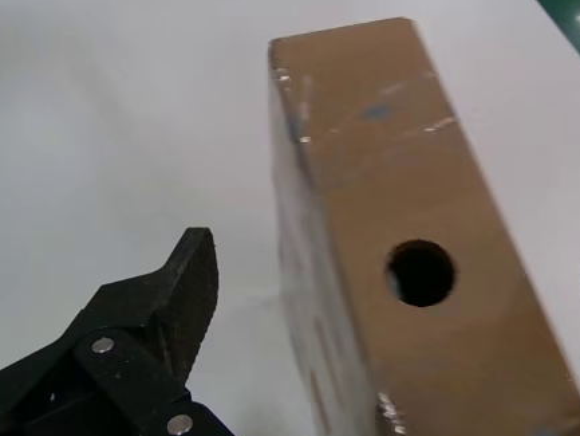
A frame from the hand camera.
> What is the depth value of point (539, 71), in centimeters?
48.1
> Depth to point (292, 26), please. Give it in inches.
19.4
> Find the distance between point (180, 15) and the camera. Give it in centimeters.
50.6
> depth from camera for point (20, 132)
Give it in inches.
18.4
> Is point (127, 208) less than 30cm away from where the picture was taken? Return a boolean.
false
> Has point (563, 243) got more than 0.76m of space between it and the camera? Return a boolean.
false
